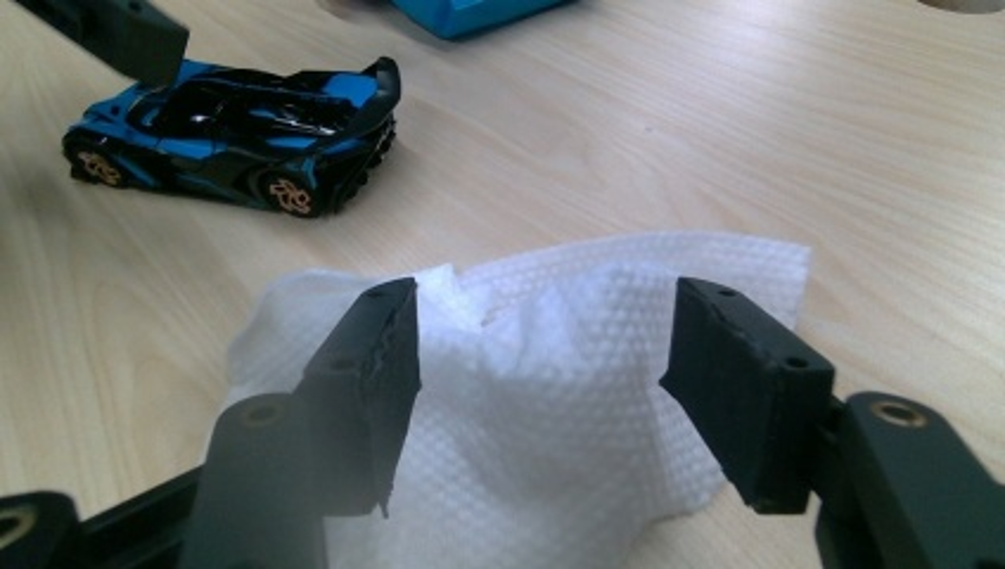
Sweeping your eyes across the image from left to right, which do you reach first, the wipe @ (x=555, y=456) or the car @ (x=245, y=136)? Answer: the car
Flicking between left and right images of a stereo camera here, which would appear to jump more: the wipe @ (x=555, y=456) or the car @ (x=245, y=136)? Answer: the wipe
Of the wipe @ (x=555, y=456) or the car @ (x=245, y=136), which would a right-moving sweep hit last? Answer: the wipe
